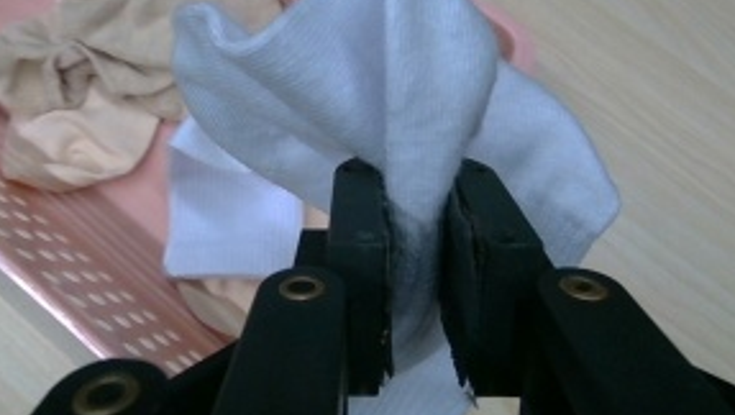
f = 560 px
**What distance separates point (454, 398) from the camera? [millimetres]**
That's 129 millimetres.

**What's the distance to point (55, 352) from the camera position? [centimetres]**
Approximately 28.8 centimetres.

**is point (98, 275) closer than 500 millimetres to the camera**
yes

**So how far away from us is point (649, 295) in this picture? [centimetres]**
About 30.3 centimetres from the camera.

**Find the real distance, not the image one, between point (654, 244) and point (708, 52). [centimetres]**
They're about 12.3 centimetres apart.

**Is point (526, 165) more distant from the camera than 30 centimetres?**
no

